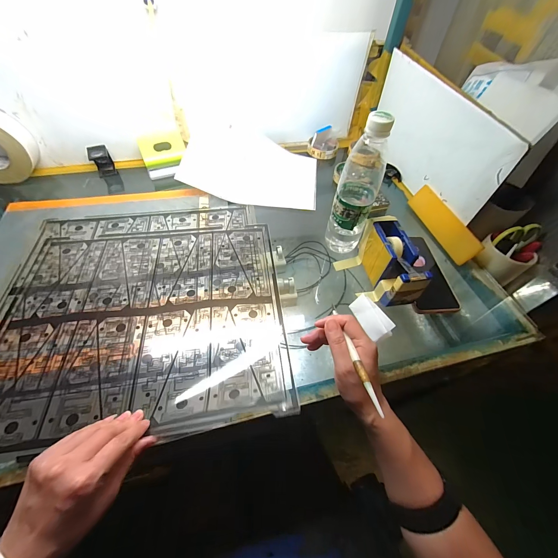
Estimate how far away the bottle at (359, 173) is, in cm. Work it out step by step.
Edge pixels: (382, 110), (335, 252)
True size: about 24.0 cm
Size in pixels = sqrt((382 - 335)^2 + (252 - 110)^2) = 150 px
Focal length: about 260 px
Distance = focal length * true size / size in pixels = 260 * 24.0 / 150 = 41.6 cm
